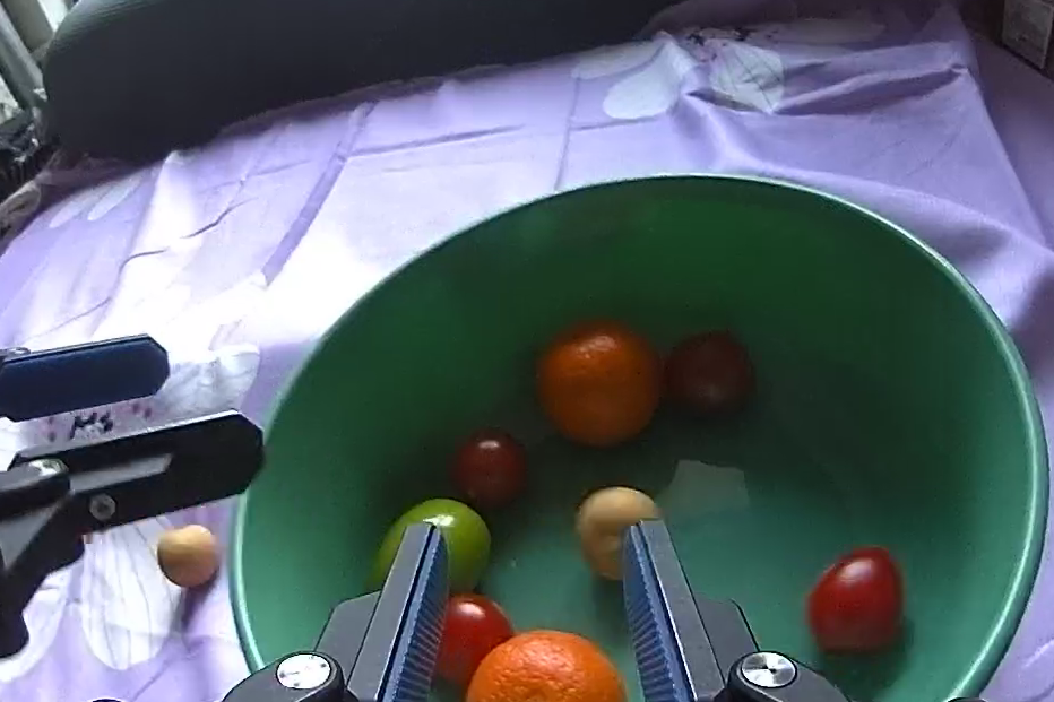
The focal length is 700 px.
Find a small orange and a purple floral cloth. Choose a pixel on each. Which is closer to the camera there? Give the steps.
Small orange: pixel (598, 373), depth ~ 22.7 cm
Purple floral cloth: pixel (856, 83), depth ~ 34.4 cm
Comparison: 22.7 < 34.4
Answer: small orange
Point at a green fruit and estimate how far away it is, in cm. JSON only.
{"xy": [466, 536], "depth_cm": 21.0}
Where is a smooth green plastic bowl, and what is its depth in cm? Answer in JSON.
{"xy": [893, 424], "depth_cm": 18.8}
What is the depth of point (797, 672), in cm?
7.8
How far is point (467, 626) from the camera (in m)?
0.19
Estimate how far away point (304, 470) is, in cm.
19.8
